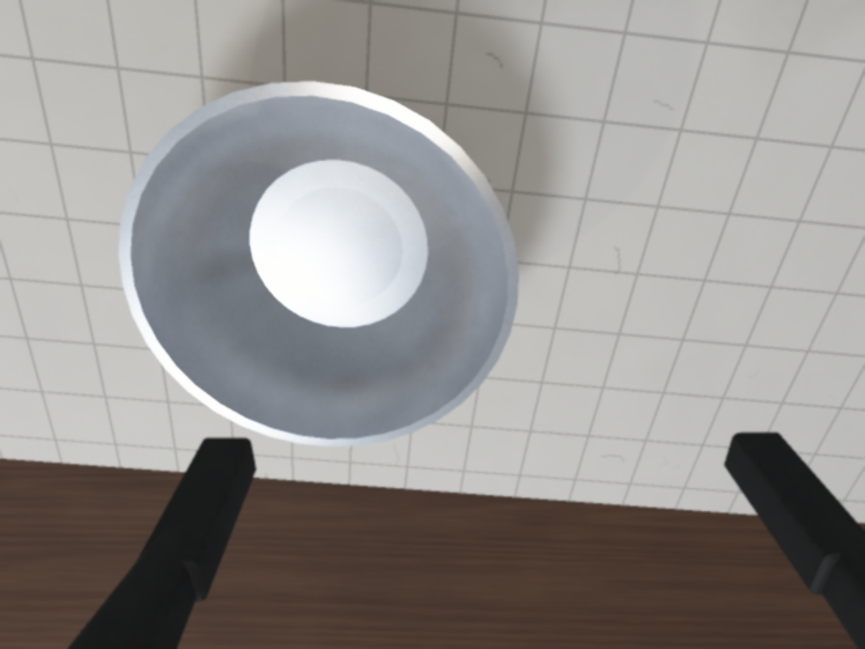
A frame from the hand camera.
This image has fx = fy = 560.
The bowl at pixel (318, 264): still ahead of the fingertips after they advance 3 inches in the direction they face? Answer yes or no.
Yes.
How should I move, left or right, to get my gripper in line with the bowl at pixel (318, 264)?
Left for the bowl at pixel (318, 264).
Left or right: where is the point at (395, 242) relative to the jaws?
My answer: left.
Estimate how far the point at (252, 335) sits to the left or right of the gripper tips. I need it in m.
It comes to 0.071 metres left.
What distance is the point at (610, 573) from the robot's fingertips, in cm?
It measures 22.0 centimetres.
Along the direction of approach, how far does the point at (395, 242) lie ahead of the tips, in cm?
Roughly 10.5 centimetres.
